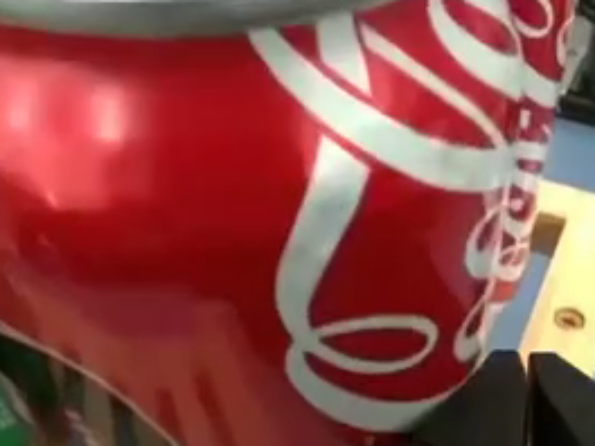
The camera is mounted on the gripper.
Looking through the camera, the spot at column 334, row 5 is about 6.5 cm away.
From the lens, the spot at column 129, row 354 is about 7.3 cm away.
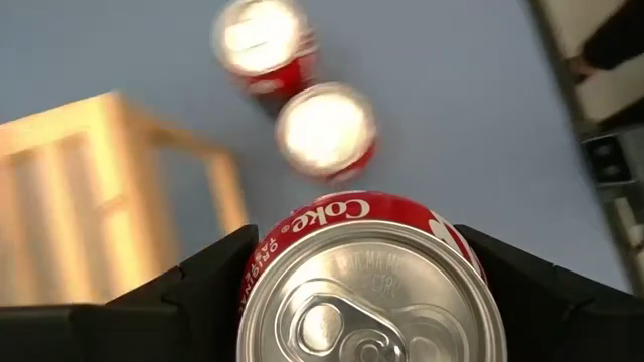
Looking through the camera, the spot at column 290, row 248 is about 7.8 cm away.
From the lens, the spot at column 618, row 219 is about 29.2 cm away.
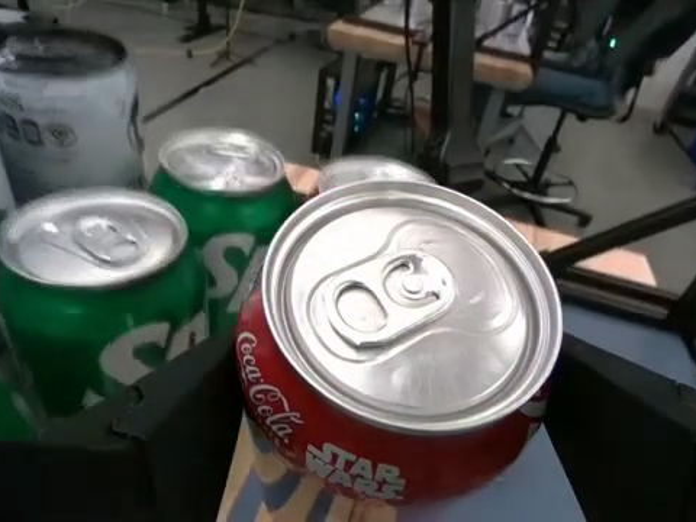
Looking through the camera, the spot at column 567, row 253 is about 62.2 cm away.
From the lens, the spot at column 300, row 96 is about 338.9 cm away.
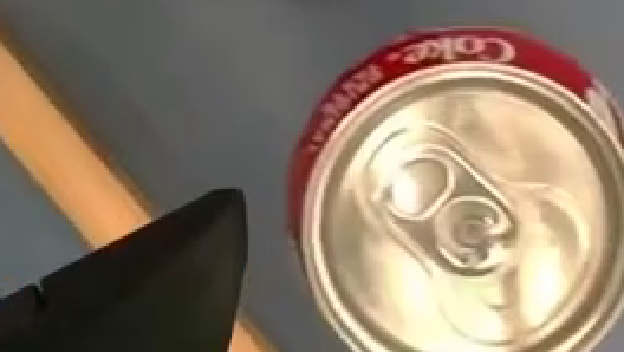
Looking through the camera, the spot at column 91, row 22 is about 24.9 cm away.
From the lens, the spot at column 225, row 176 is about 25.5 cm away.
